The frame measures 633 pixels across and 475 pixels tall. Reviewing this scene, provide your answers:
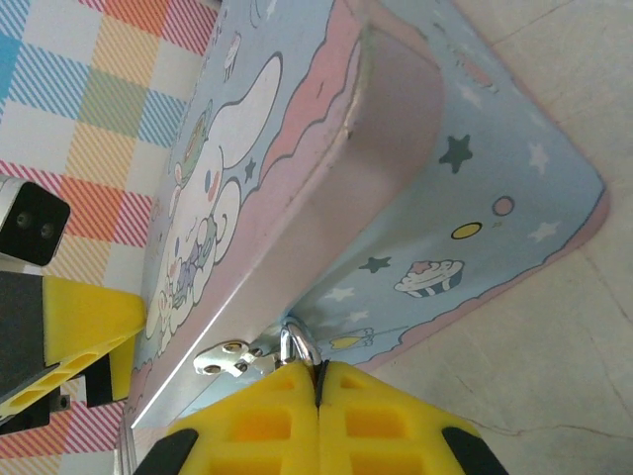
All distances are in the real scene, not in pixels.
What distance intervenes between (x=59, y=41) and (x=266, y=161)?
678mm

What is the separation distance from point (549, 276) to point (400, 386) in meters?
0.063

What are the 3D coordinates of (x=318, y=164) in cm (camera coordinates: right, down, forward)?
(0.1, -1.2, 6.4)

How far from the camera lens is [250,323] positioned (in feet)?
0.316

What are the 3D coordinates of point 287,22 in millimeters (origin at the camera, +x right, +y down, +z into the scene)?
(-6, -51, 92)

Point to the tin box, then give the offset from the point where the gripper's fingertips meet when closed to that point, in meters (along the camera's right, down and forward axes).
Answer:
(445, 198), offset (0.024, -0.043, -0.020)

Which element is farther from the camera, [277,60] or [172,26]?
[172,26]

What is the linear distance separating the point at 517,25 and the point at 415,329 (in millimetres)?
101

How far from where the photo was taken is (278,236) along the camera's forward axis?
73mm

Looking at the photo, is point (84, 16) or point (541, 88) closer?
point (541, 88)

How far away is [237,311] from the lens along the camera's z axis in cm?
9.1

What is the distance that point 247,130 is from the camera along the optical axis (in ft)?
0.326

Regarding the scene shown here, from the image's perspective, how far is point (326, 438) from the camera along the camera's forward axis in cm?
6.1

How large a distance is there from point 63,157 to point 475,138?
673 millimetres

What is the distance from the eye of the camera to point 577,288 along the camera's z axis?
92mm

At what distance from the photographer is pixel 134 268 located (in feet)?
2.128

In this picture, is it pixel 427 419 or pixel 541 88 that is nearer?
pixel 427 419

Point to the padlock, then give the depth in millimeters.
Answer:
(302,346), 93 millimeters

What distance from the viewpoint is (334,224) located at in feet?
0.236
